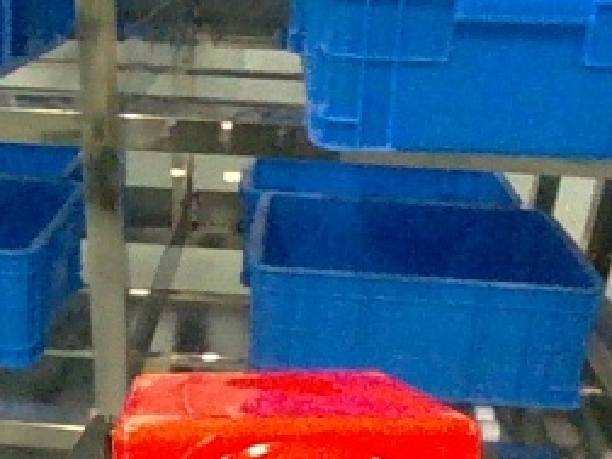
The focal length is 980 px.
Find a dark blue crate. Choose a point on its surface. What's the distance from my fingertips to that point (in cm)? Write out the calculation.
Where the fingertips would meet: pixel (271, 457), depth ≈ 10.1 cm
Dark blue crate: pixel (472, 302), depth ≈ 116.8 cm
Forward = object depth - fingertip depth = 116.8 - 10.1 = 106.7 cm
Right of the fingertips ≈ 33.5 cm
Down from the fingertips ≈ 5.7 cm
Total distance = √(forward² + right² + down²) = √(106.7² + 33.5² + 5.7²) = 112.0 cm
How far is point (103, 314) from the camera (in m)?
1.079
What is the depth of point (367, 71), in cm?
80.2
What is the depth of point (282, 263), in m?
1.487
